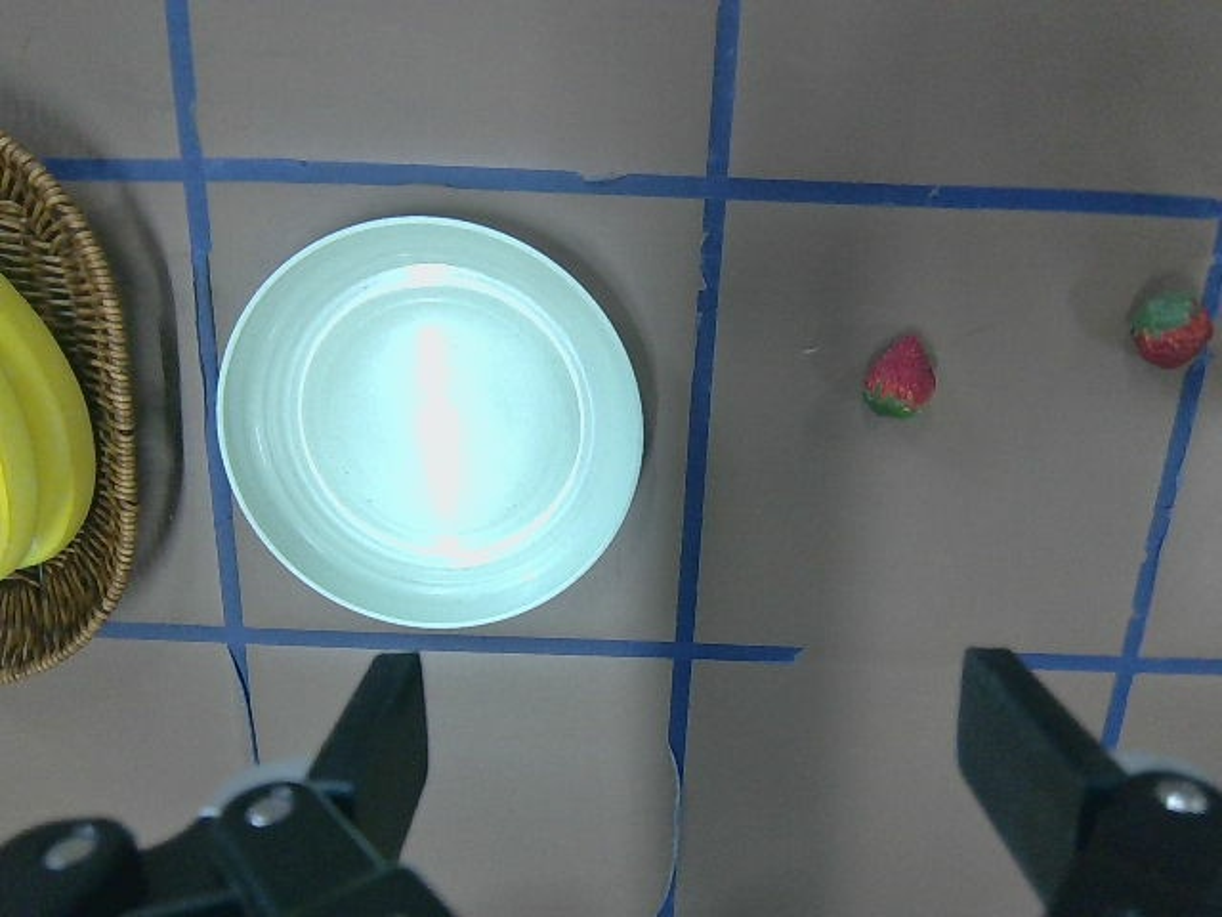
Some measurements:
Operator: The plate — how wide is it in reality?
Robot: About 19.8 cm, judging by the image.
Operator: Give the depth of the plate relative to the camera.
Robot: Roughly 43.0 cm.
